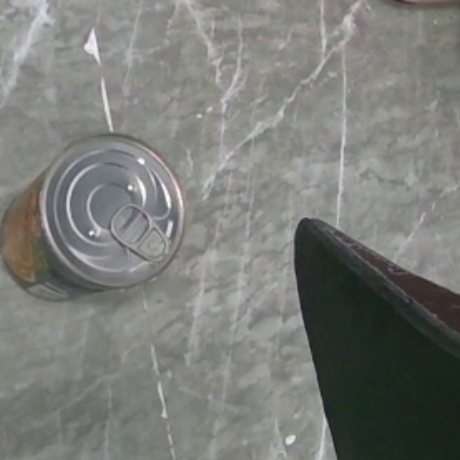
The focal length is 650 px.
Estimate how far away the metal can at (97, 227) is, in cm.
30.6
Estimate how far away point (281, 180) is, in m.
0.479
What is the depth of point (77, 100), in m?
0.435
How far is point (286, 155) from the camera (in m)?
0.487
